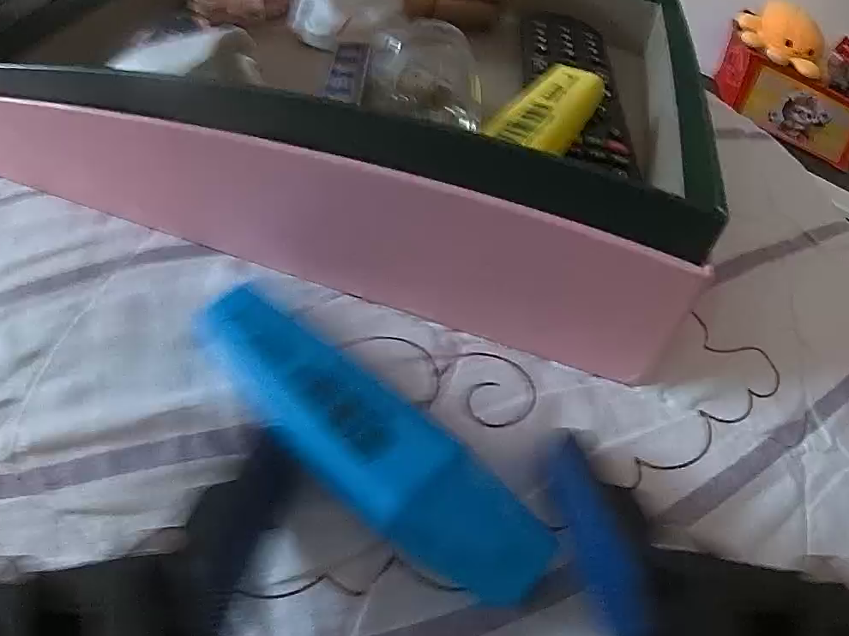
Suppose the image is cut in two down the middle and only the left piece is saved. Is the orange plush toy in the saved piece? no
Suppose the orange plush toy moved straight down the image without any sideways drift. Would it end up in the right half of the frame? yes
